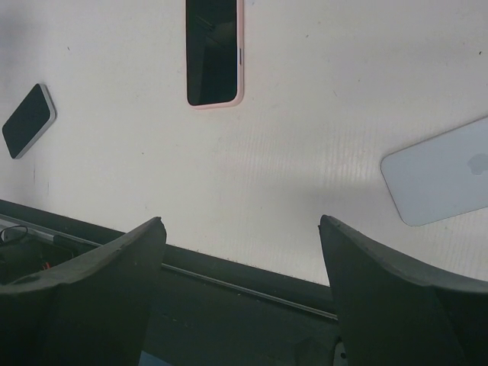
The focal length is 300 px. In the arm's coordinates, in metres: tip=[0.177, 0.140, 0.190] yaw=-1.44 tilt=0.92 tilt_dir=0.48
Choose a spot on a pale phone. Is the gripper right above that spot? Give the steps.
Pale phone: at (436, 178)
Spot straight below the gripper: (316, 197)
Error right in the image ≈ 0.108 m
Error up in the image ≈ 0.020 m
Image right, in the arm's axes = (cos(yaw), sin(yaw)) = (cos(-1.44), sin(-1.44)) = (0.130, -0.991)
Image up, in the arm's axes = (-sin(yaw), cos(yaw)) = (0.991, 0.130)
Move = error right × image right + error up × image up = 0.108 × (0.130, -0.991) + 0.020 × (0.991, 0.130) = (0.034, -0.104) m
Target = tip + move = (0.177, 0.140) + (0.034, -0.104) = (0.211, 0.036) m
Length of the move = √(0.034² + (-0.104)²) = 0.109 m
Lined up (within 0.02 m)? 0.109 ≥ 0.02, so no
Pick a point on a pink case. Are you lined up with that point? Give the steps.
Pink case: at (239, 95)
Spot straight below the gripper: (316, 197)
Error right in the image ≈ -0.086 m
Error up in the image ≈ 0.115 m
Image right, in the arm's axes = (cos(yaw), sin(yaw)) = (cos(-1.44), sin(-1.44)) = (0.130, -0.991)
Image up, in the arm's axes = (-sin(yaw), cos(yaw)) = (0.991, 0.130)
Move = error right × image right + error up × image up = -0.086 × (0.130, -0.991) + 0.115 × (0.991, 0.130) = (0.103, 0.100) m
Target = tip + move = (0.177, 0.140) + (0.103, 0.100) = (0.280, 0.240) m
Length of the move = √(0.103² + 0.100²) = 0.144 m
Lined up (within 0.02 m)? 0.144 ≥ 0.02, so no
